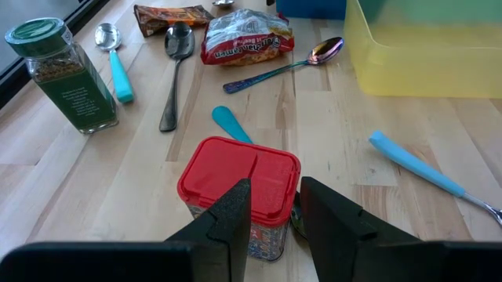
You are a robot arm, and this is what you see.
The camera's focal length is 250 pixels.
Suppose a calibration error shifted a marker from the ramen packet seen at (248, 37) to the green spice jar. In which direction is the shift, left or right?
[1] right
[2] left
2
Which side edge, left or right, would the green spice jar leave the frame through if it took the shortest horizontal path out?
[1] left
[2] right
1
